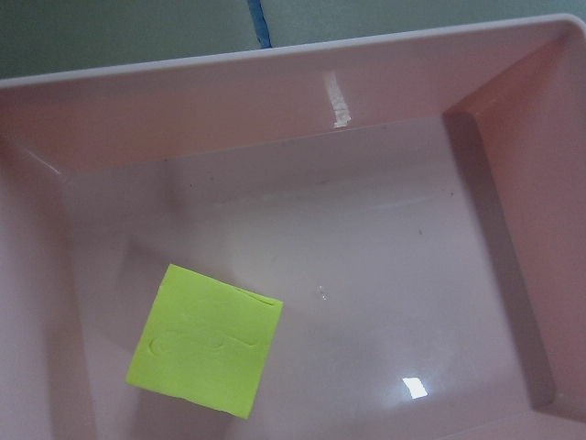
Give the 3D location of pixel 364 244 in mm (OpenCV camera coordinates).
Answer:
(50, 15, 299)

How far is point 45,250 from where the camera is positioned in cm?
23.9

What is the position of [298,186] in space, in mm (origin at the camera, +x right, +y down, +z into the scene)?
(4, -25, 300)

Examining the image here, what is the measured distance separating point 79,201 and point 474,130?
0.954 feet

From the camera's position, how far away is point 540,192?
288 millimetres

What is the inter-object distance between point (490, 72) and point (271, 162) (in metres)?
0.157

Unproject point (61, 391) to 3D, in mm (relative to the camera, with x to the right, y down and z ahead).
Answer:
(-122, 89, 224)

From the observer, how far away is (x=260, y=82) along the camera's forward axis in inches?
8.95

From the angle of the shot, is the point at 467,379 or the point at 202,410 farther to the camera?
the point at 467,379

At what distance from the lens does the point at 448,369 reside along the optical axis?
29.1cm

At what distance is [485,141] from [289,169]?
0.154 metres

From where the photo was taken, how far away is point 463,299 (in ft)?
0.994

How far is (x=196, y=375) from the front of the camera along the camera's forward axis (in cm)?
21.0

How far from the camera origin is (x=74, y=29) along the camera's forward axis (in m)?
0.300

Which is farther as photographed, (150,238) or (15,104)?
(150,238)

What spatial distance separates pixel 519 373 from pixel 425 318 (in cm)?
7.9

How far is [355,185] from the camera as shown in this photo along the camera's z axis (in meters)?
0.307

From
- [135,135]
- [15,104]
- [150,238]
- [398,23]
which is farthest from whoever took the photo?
[398,23]

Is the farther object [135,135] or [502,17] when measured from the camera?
[502,17]

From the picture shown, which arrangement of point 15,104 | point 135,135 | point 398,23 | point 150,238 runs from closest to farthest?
point 15,104 < point 135,135 < point 150,238 < point 398,23

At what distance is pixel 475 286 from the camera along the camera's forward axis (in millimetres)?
306

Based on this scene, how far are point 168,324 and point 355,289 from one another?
0.132 metres

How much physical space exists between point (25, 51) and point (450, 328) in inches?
13.83
